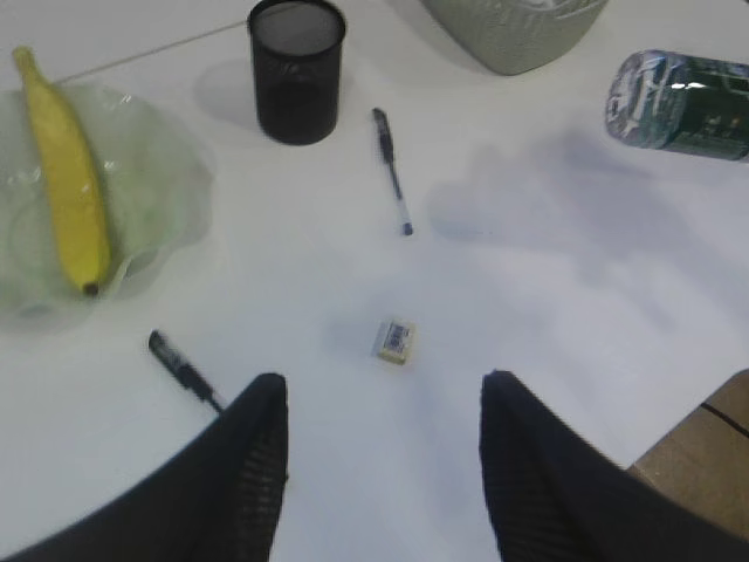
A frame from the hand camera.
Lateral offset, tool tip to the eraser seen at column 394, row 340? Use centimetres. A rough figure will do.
right by 1 centimetre

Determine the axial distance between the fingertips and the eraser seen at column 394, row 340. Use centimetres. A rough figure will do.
30 centimetres

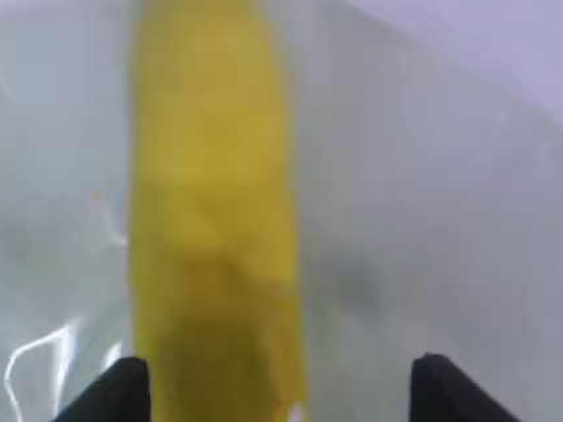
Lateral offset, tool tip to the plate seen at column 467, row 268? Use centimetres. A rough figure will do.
right by 6 centimetres

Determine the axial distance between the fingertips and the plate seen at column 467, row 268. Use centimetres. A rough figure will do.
9 centimetres

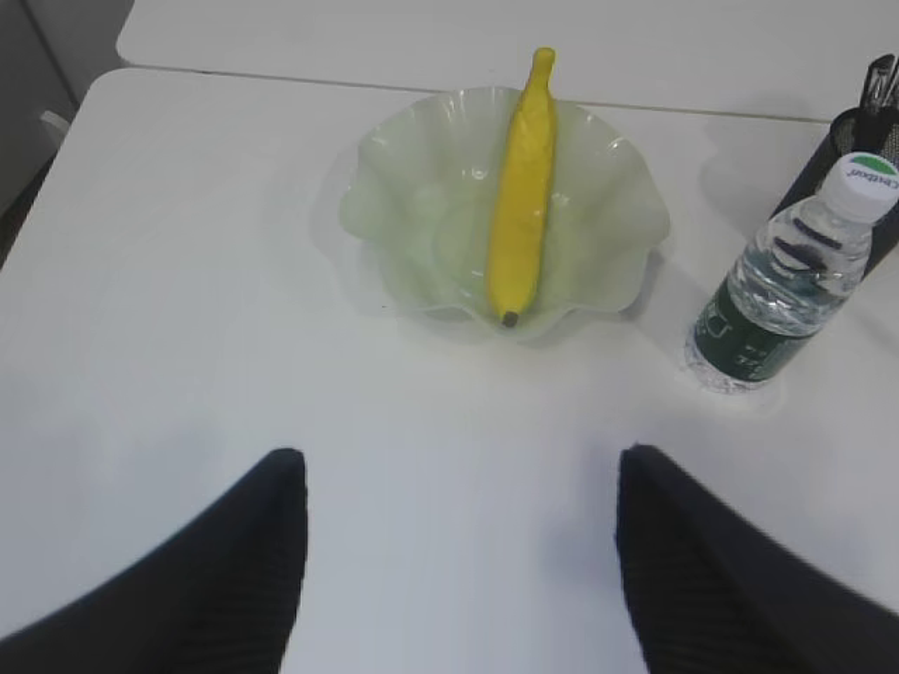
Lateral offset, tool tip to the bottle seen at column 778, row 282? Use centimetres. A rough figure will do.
right by 17 centimetres

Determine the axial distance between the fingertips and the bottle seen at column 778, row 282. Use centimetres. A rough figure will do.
25 centimetres

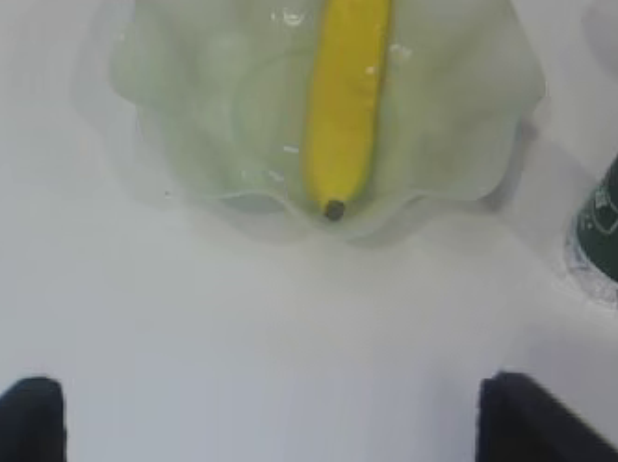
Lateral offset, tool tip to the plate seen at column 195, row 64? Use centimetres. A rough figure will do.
left by 4 centimetres

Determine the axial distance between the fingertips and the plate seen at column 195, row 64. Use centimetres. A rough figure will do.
40 centimetres

